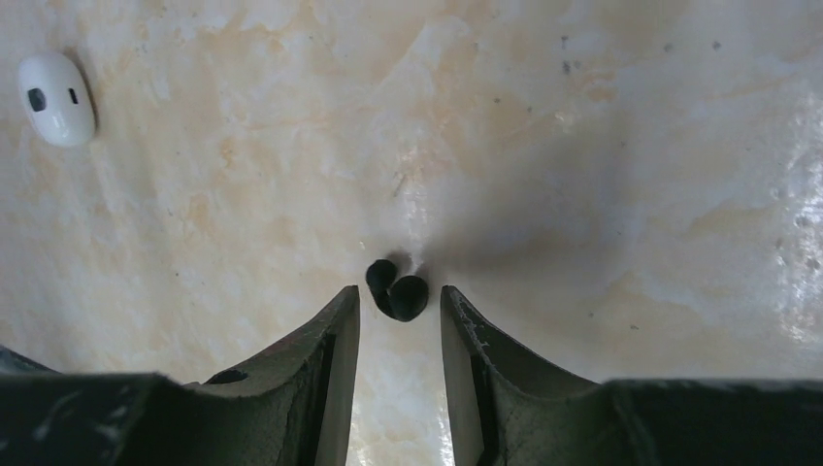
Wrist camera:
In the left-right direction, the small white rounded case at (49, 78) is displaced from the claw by 7.8 inches to the left.
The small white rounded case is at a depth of 9.2 inches.
